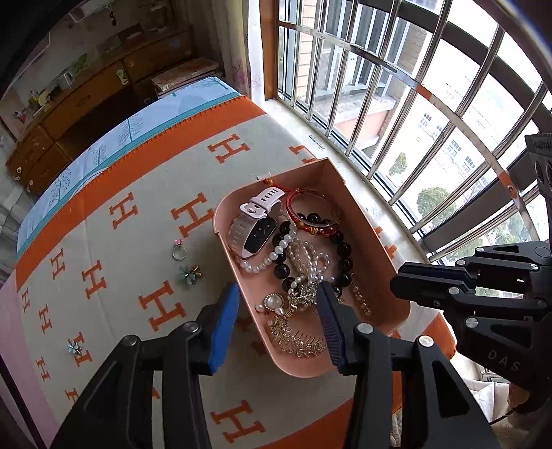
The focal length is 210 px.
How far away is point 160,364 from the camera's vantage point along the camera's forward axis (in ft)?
0.20

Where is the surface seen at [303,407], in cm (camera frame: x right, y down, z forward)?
(2.9, 17.4, 15.9)

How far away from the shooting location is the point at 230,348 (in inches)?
7.23

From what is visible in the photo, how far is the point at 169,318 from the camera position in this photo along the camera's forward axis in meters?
0.19

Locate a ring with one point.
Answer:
[178,251]

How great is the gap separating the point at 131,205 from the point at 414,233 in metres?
0.74

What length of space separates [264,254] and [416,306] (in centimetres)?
18.7

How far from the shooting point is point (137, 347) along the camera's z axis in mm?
61

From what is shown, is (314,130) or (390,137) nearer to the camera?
(390,137)

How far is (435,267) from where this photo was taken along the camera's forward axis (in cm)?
11.3

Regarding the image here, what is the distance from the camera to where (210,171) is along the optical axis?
26.1cm

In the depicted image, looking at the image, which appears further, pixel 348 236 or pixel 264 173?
pixel 264 173

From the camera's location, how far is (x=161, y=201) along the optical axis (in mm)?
245

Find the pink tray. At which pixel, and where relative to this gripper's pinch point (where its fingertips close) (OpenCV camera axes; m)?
(386,276), offset (0.105, 0.005, 0.047)

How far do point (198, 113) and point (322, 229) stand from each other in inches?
11.53

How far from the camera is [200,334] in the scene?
73mm

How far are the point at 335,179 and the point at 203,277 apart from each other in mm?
170

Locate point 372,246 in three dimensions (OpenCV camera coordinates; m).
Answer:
(0.093, 0.012, 0.186)

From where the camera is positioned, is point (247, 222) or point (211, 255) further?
point (211, 255)
